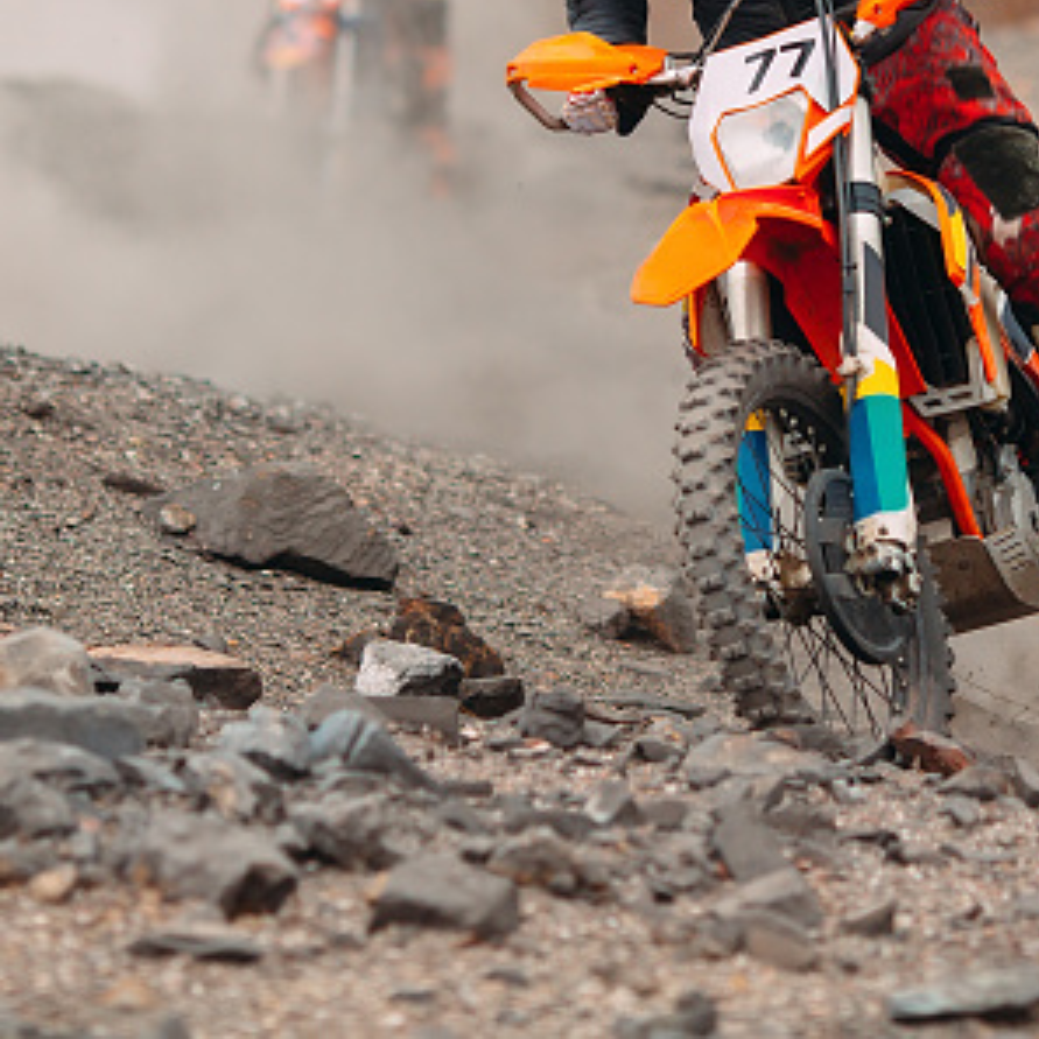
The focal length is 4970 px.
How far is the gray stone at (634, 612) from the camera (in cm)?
1257.8
